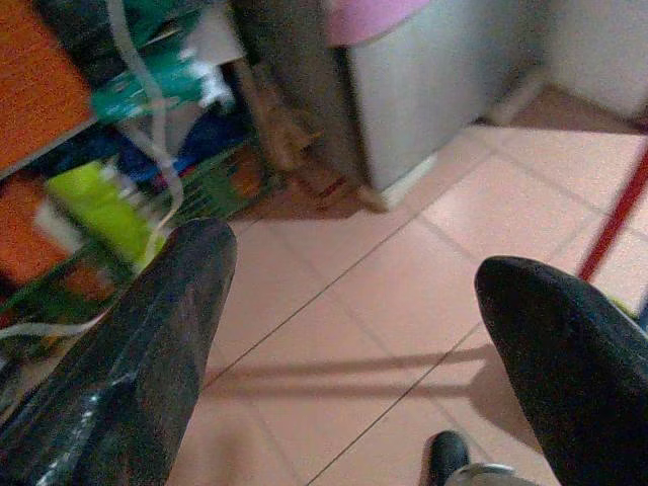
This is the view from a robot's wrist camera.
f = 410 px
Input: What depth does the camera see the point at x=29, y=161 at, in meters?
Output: 0.700 meters
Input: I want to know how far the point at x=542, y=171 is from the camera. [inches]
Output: 40.0 inches
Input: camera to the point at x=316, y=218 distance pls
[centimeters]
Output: 106.8 centimeters
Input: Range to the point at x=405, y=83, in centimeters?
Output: 80.0 centimeters
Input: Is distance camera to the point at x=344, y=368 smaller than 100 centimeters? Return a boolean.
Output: true
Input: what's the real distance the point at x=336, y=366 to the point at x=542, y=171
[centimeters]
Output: 68.8 centimeters
